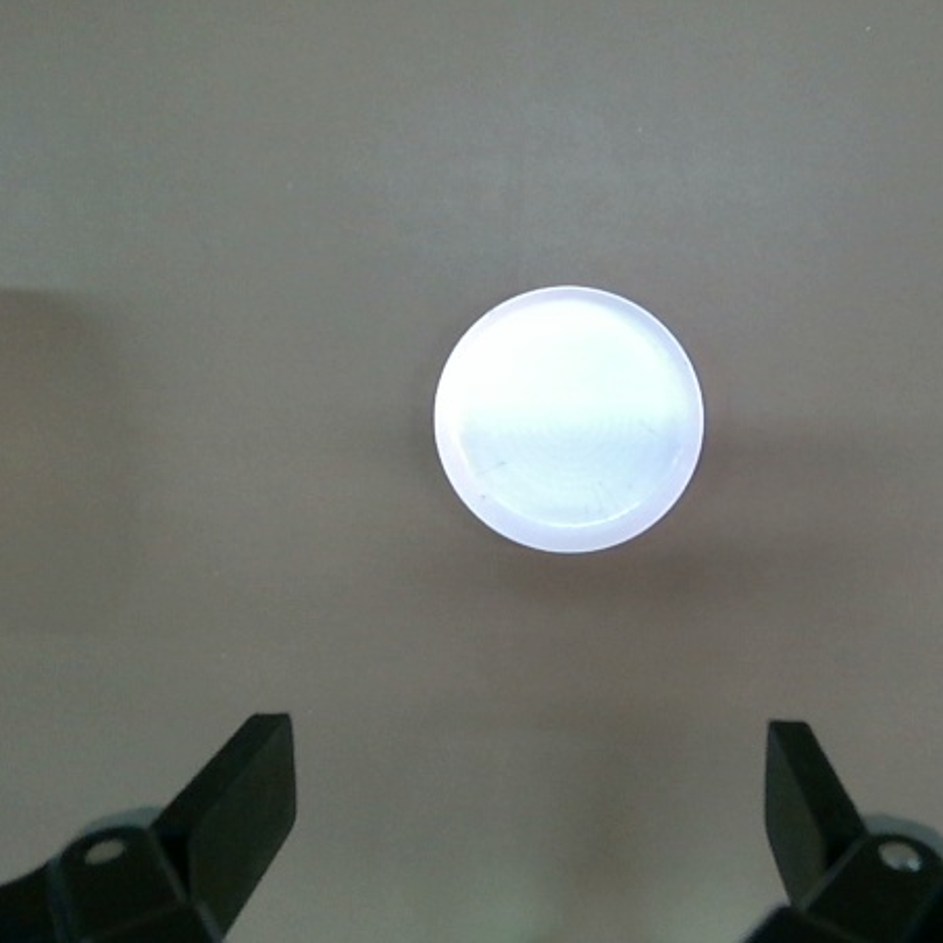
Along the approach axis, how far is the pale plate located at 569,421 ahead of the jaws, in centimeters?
40.7 cm along the approach axis.

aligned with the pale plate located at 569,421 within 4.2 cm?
yes

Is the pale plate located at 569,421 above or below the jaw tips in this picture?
The pale plate located at 569,421 appears above the jaw tips in the picture.

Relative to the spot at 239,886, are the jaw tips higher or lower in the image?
In the image, the jaw tips appear higher than the spot at 239,886.

